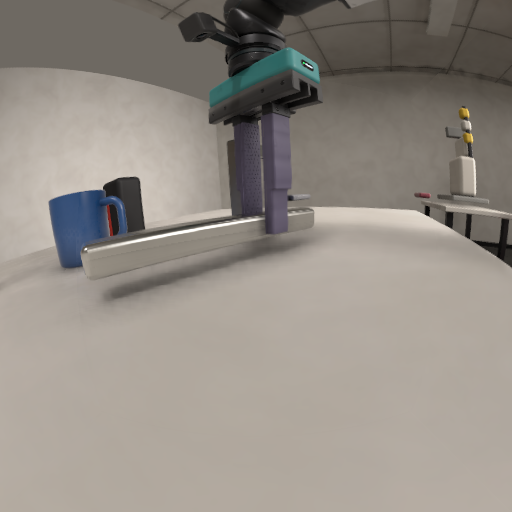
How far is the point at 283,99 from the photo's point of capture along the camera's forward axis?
18.1 cm

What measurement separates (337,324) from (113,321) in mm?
125

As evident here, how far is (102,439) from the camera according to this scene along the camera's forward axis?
0.139 ft

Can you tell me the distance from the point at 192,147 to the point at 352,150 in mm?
3243

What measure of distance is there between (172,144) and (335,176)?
3.213 meters

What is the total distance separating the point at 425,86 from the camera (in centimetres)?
251.9

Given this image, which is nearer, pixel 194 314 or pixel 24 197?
pixel 194 314

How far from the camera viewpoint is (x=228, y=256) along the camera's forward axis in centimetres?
24.2

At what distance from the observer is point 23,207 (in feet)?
5.931

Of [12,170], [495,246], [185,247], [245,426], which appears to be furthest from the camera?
[495,246]

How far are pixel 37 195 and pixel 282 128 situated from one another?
3476 mm

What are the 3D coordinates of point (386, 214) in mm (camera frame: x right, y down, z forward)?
(377, -120, 582)

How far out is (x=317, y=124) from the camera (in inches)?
150.60

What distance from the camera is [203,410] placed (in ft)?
0.197

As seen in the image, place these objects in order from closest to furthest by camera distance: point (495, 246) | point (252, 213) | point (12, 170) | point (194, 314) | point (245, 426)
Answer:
point (245, 426), point (194, 314), point (252, 213), point (12, 170), point (495, 246)

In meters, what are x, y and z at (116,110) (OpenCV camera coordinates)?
(-2.299, -2.397, 2.745)

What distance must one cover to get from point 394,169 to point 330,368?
4397mm

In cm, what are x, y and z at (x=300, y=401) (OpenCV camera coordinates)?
(1.4, 4.6, 6.2)

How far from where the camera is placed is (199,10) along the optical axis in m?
1.509

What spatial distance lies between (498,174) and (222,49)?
5.172 meters

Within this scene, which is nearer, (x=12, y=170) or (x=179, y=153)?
(x=12, y=170)

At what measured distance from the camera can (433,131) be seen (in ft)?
9.057

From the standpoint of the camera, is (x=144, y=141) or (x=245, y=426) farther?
(x=144, y=141)
